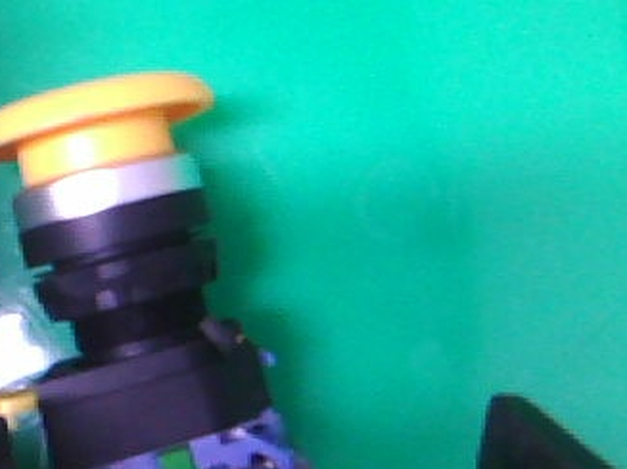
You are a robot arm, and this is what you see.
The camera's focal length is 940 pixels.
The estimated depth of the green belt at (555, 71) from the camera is 18.1 centimeters.
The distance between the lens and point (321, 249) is 16.9 centimeters.
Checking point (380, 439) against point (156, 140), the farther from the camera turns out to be point (380, 439).
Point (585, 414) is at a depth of 17.5 centimeters.
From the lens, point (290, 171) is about 16.9 centimeters away.
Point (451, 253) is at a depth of 17.3 centimeters.
